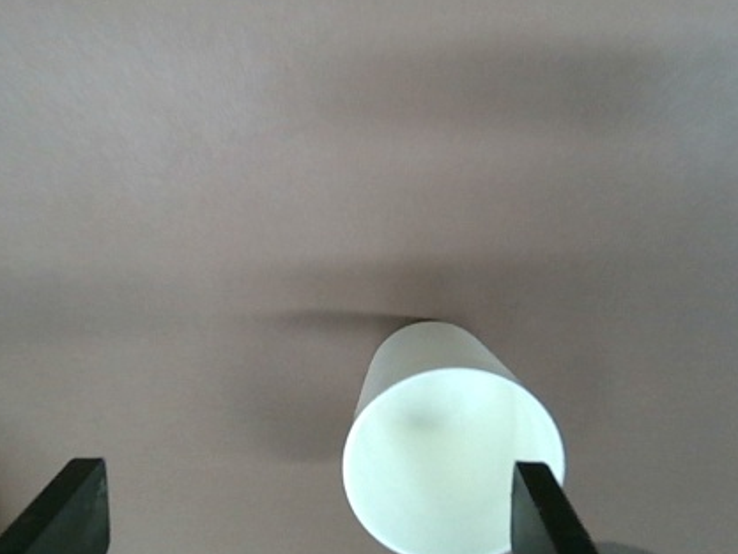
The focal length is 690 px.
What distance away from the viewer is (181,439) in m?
0.332

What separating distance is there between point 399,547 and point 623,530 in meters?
0.153

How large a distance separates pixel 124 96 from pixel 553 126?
7.36 inches

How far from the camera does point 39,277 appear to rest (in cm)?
31.0

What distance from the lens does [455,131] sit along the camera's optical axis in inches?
11.71

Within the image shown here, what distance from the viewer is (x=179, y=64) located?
0.945ft

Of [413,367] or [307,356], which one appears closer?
[413,367]

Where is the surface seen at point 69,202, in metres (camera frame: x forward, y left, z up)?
(0.302, 0.134, 0.033)

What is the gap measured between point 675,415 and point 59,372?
0.961 ft

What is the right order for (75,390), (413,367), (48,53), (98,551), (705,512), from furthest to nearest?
(705,512), (75,390), (48,53), (413,367), (98,551)

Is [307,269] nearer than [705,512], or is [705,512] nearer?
[307,269]

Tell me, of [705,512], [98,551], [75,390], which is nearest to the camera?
[98,551]

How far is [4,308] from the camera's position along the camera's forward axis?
314 mm

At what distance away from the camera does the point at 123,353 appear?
0.320 m

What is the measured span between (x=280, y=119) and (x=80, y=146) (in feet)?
0.293

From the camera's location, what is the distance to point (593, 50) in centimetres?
29.0

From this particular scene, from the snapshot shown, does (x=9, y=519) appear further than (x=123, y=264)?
Yes

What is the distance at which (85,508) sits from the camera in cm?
14.0

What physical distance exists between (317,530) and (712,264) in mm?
226

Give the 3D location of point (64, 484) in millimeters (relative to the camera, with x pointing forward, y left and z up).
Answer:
(137, 61, -41)

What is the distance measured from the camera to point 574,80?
0.961ft

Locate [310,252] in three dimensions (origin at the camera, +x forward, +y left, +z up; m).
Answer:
(0.310, 0.027, 0.011)

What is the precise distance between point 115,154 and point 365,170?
0.110 metres
